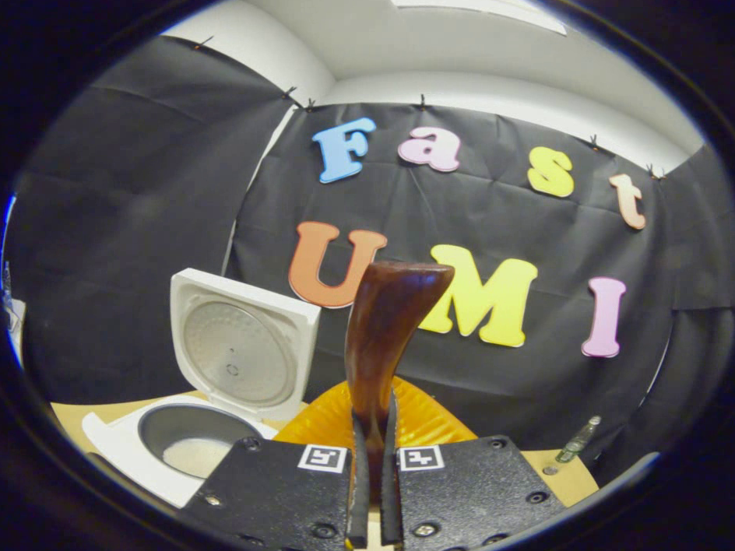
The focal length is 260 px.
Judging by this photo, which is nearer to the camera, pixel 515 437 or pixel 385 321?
pixel 385 321

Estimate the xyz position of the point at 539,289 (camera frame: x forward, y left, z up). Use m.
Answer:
(0.677, -0.562, -0.051)

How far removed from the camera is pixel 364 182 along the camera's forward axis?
2.824 feet

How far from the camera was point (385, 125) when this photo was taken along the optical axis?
2.909 feet

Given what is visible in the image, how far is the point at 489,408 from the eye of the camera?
0.63 metres

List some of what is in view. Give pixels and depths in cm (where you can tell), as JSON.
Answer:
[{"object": "wooden spoon", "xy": [385, 337], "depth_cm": 8.3}, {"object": "rice cooker", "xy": [182, 446]}]

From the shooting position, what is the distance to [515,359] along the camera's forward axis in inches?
25.47

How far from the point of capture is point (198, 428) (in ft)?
0.81

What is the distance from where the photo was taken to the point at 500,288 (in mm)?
714

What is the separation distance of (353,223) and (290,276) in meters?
0.30

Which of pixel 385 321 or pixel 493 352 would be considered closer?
pixel 385 321

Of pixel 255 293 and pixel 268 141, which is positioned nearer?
pixel 255 293

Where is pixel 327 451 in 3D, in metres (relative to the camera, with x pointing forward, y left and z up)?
(0.061, 0.013, -0.064)

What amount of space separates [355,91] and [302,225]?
0.92 m

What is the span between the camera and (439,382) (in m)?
0.69

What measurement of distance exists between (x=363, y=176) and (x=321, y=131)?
378 millimetres

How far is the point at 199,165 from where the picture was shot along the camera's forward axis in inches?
26.38

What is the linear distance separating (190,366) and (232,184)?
0.82m
